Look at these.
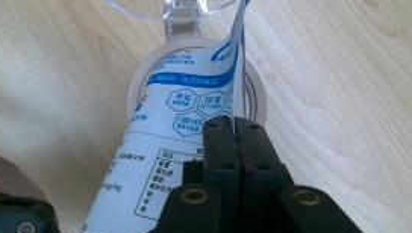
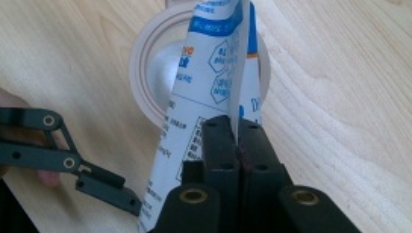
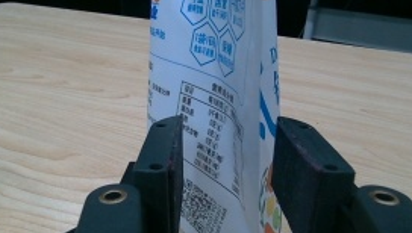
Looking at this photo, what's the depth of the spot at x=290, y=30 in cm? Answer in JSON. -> {"estimate_cm": 166.1}
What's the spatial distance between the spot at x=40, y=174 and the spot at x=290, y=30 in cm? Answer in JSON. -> {"estimate_cm": 159.1}
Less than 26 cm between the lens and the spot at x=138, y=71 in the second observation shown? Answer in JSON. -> {"estimate": true}
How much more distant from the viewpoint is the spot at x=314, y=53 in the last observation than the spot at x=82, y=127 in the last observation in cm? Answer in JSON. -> {"estimate_cm": 13.8}
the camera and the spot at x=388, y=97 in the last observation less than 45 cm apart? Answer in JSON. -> {"estimate": true}
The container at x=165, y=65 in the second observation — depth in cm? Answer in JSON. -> {"estimate_cm": 19.7}
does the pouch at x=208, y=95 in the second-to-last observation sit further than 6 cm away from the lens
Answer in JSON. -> {"estimate": true}
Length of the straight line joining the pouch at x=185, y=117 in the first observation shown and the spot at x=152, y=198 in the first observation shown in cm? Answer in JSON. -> {"estimate_cm": 4.1}
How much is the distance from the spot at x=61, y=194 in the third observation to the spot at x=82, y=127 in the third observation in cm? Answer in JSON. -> {"estimate_cm": 8.1}
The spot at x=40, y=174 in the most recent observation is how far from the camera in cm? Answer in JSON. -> {"estimate_cm": 23.9}
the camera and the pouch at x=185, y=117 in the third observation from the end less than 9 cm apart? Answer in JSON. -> {"estimate": false}
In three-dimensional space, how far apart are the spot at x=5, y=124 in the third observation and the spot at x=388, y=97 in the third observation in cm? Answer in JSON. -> {"estimate_cm": 36.6}
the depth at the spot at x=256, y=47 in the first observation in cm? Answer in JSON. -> {"estimate_cm": 28.9}
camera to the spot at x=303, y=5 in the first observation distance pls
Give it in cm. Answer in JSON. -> {"estimate_cm": 29.7}
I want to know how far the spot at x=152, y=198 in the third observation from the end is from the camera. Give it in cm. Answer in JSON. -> {"estimate_cm": 11.6}
